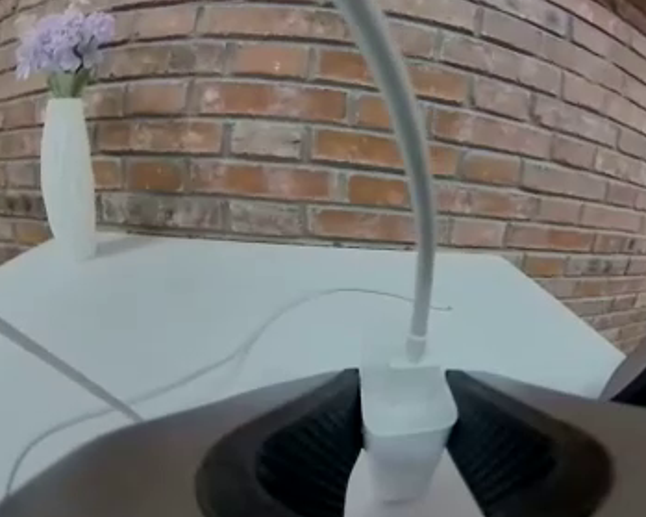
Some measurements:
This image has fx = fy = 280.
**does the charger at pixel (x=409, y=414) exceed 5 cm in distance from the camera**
yes

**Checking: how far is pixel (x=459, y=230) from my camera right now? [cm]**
about 44.3 cm

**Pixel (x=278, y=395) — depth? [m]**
about 0.083 m

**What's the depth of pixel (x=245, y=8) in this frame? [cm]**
about 33.4 cm

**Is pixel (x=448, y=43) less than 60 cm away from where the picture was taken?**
yes

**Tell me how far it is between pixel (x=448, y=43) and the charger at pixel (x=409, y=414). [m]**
about 0.476 m

